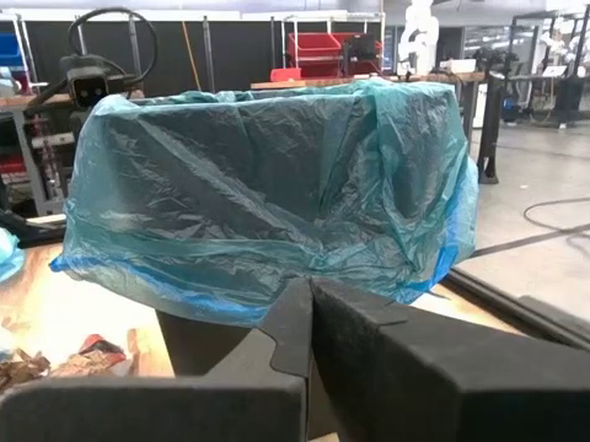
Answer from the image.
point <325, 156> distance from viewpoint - 7.1in
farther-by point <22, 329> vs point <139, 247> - 9.3in
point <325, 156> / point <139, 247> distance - 3.7in
